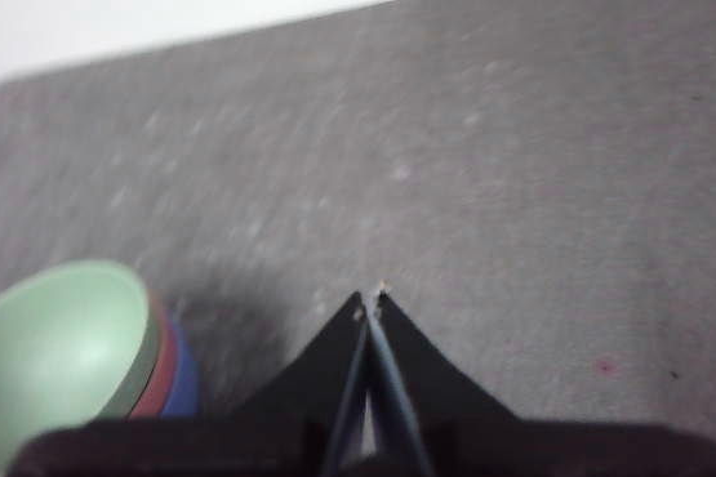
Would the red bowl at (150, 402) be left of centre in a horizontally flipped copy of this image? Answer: no
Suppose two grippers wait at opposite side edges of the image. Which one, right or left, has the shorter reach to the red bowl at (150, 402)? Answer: left
